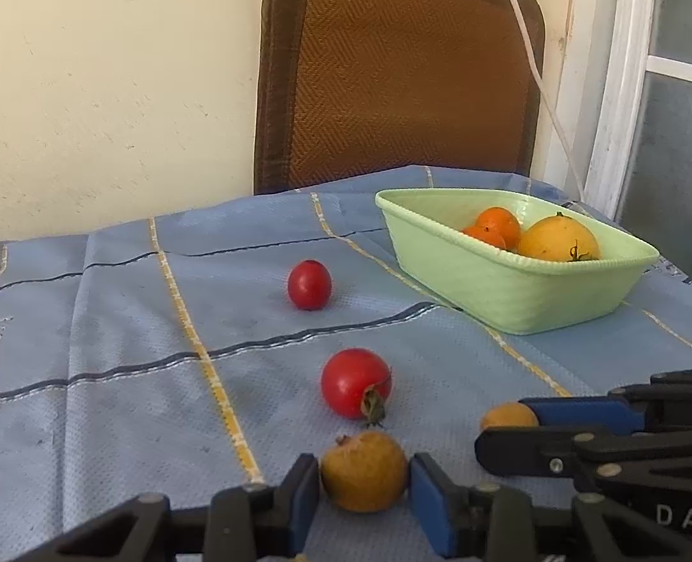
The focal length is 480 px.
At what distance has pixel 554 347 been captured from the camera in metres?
0.263

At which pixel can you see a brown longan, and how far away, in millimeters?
(364, 471), 139 millimeters

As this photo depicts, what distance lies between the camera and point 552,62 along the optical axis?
0.589 metres

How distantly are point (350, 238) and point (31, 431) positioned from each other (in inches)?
12.06

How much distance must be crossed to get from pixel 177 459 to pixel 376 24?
44.8 centimetres

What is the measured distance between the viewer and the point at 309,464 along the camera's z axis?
134mm

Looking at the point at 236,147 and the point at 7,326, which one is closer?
the point at 7,326

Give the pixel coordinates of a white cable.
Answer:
(532, 60)

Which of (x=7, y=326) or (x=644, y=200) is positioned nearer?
(x=7, y=326)

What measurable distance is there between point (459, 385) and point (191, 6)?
1.343 feet

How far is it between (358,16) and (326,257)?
0.261m

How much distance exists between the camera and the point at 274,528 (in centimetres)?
9.2

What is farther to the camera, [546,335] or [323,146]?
[323,146]

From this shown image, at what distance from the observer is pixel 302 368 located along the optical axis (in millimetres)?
226

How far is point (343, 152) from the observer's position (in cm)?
49.9

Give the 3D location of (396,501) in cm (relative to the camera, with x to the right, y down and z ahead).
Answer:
(1.6, 7.2, 14.4)

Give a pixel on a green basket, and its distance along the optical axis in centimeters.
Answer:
(510, 295), 25.5 centimeters

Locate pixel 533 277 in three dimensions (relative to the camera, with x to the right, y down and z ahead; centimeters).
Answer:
(9.9, -0.4, 23.9)

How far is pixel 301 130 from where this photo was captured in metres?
0.467

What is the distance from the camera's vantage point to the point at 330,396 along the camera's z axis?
7.46 inches
